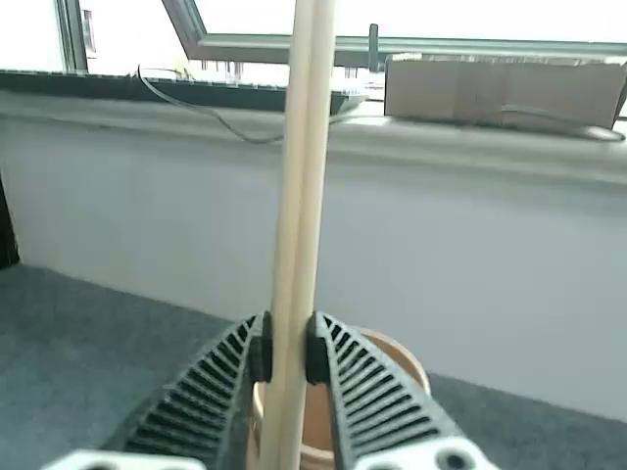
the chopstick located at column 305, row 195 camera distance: 4.7 inches
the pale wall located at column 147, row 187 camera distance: 21.3 inches
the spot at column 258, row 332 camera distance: 4.6 inches
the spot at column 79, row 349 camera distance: 19.4 inches
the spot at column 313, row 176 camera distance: 4.7 inches
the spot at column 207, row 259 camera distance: 21.5 inches
